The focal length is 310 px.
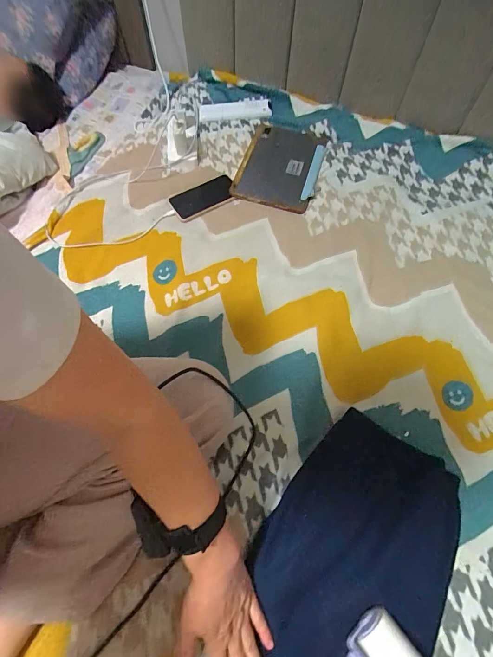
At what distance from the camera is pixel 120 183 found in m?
0.739

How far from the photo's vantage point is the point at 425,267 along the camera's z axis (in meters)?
0.633

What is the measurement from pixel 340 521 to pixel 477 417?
28.2 centimetres

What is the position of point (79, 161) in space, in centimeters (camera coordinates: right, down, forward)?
(-47.9, -47.8, 90.1)

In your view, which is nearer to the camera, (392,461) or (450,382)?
(392,461)

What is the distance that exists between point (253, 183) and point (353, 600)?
2.533 feet

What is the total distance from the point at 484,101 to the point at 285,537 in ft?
3.129

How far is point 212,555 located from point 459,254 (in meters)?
0.693

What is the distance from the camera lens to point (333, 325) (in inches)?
22.52

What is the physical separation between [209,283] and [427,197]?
0.549 meters

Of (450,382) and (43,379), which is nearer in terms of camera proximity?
(43,379)

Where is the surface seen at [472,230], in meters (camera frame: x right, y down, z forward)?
(0.487, -0.211, 0.679)

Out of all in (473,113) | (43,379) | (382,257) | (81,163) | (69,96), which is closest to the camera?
(43,379)

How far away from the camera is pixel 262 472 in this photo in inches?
18.66

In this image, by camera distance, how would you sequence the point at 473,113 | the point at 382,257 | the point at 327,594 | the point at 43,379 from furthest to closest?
the point at 473,113 → the point at 382,257 → the point at 327,594 → the point at 43,379

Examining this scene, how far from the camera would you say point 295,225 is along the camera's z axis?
685 millimetres

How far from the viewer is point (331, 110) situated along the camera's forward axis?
0.810 metres

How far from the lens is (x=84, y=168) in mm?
900

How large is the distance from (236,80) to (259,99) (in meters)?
0.115

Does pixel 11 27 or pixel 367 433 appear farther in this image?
pixel 11 27

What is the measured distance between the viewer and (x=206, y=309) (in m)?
0.598

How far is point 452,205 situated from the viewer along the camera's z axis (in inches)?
28.30

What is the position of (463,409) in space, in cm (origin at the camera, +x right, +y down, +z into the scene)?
(35.4, 13.2, 51.5)
